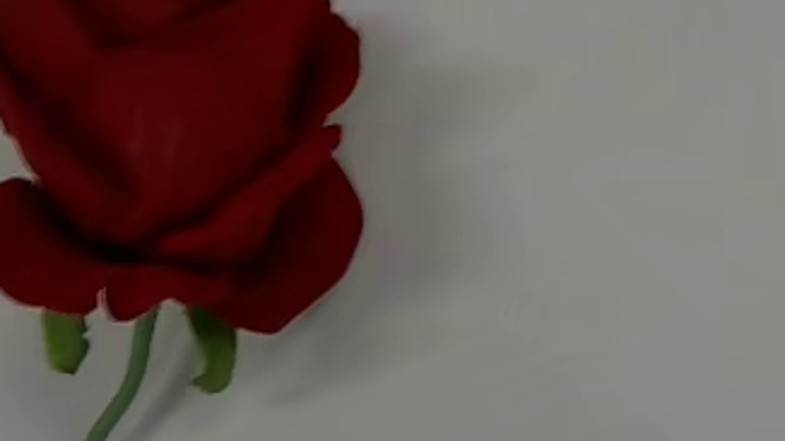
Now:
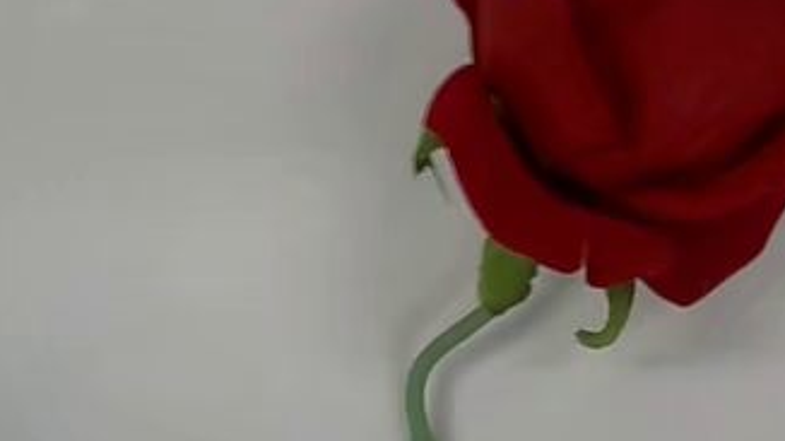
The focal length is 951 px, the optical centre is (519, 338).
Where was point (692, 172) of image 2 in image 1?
[203, 210]
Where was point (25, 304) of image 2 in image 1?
out of view
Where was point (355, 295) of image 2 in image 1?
[23, 410]
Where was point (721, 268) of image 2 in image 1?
[299, 292]
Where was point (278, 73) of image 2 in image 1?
out of view
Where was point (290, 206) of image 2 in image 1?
out of view
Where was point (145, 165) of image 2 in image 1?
out of view
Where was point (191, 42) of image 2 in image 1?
out of view
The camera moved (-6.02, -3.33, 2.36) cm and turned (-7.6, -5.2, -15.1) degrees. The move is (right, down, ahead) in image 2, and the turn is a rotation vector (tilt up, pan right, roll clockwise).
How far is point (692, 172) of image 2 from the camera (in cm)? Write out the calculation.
Same point in image 1: (203, 210)
Lens distortion: small
With the camera's turn undone = (203, 210) rotated by (7.6, 5.2, 15.1) degrees = (348, 16)
Parallax in x = 348 - 692 = -344 px
Pixels from centre = 348 - 519 = -171 px
Depth = (focal length · move right - pixels from centre · move ahead) / parallax = (951 · (-6.02) - (-171) · 2.36) / (-344) = (-5725.02 - (-403.56)) / (-344) = -5321.46 / (-344) = 15.5 cm
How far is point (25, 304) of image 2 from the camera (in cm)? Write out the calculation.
Same point in image 1: out of view, so can't triangulate
Depth by eye ≈ 23.5 cm
